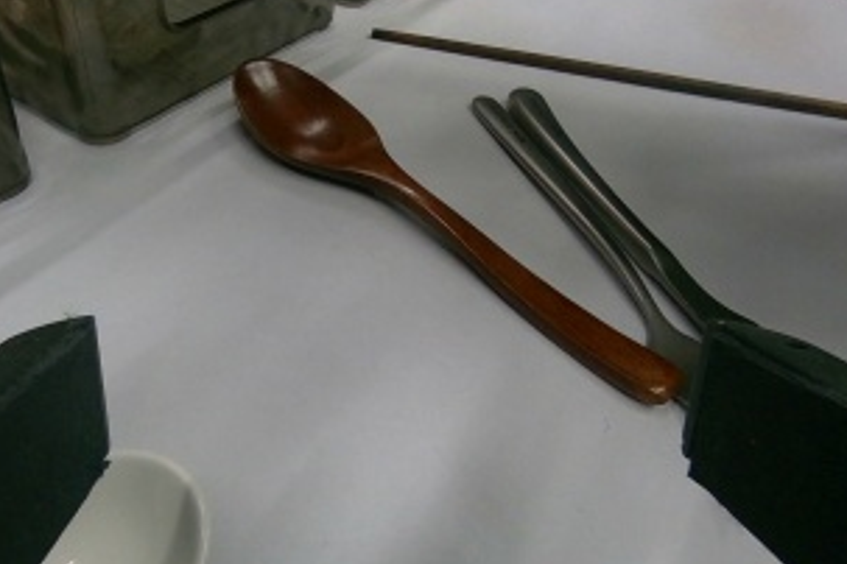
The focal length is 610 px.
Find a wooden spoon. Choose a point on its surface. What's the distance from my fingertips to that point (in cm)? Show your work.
Where the fingertips would meet: at (392, 339), depth ≈ 11.4 cm
Wooden spoon: at (306, 124), depth ≈ 21.4 cm
Forward = object depth − fingertip depth = 21.4 − 11.4 = 10.0 cm
Right of the fingertips ≈ -2.2 cm
Down from the fingertips ≈ -6.9 cm
Total distance = √(forward² + right² + down²) = √(10.0² + (-2.2)² + (-6.9)²) = 12.3 cm
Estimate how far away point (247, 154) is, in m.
0.220
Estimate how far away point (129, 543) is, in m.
0.127
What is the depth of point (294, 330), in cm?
17.0
